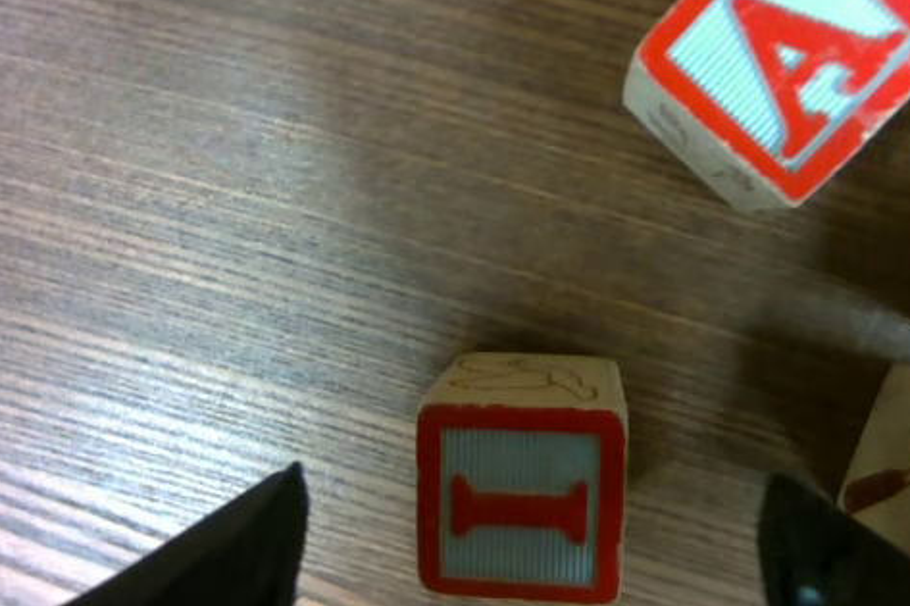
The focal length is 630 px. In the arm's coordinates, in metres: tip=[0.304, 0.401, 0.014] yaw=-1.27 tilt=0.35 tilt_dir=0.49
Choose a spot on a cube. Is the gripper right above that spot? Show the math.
Cube: pixel (801, 39)
Spot straight below the gripper: (531, 504)
Gap right in the image ≈ 0.034 m
Gap up in the image ≈ 0.066 m
Image right, in the arm's axes = (cos(yaw), sin(yaw)) = (cos(-1.27), sin(-1.27)) = (0.296, -0.955)
Image up, in the arm's axes = (-sin(yaw), cos(yaw)) = (0.955, 0.296)
Move = gap right × image right + gap up × image up = 0.034 × (0.296, -0.955) + 0.066 × (0.955, 0.296) = (0.073, -0.013) m
New position = tip + move = (0.304, 0.401) + (0.073, -0.013) = (0.377, 0.388) m
Distance to move = √(0.073² + (-0.013)²) = 0.074 m
Lined up (within 0.02 m)? 0.074 ≥ 0.02, so no
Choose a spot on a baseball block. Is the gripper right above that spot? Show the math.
Baseball block: pixel (524, 418)
Spot straight below the gripper: (531, 504)
Gap right in the image ≈ -0.001 m
Gap up in the image ≈ 0.016 m
Image right, in the arm's axes = (cos(yaw), sin(yaw)) = (cos(-1.27), sin(-1.27)) = (0.296, -0.955)
Image up, in the arm's axes = (-sin(yaw), cos(yaw)) = (0.955, 0.296)
Move = gap right × image right + gap up × image up = -0.001 × (0.296, -0.955) + 0.016 × (0.955, 0.296) = (0.015, 0.006) m
New position = tip + move = (0.304, 0.401) + (0.015, 0.006) = (0.319, 0.407) m
Distance to move = √(0.015² + 0.006²) = 0.016 m
Lined up (within 0.02 m)? 0.016 < 0.02, so yes
